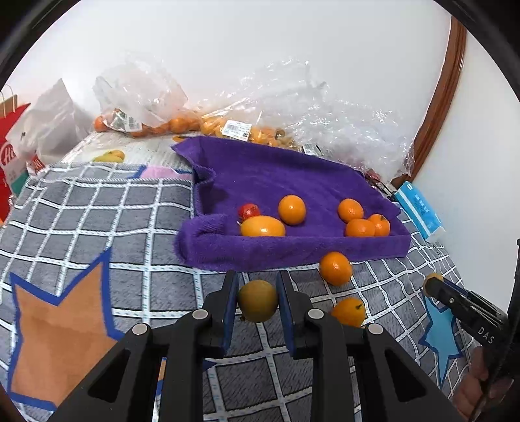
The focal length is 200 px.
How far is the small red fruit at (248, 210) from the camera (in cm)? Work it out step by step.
Real size ≈ 2.2 cm
Edge pixels: (238, 214), (258, 207)
Size in pixels = √((258 − 238)² + (214 − 207)²) = 21 px
Distance = focal length × real size / size in pixels = 200 × 2.2 / 21 = 21.0 cm
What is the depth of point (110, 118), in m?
0.256
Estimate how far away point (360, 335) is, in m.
0.064
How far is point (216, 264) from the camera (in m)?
0.157
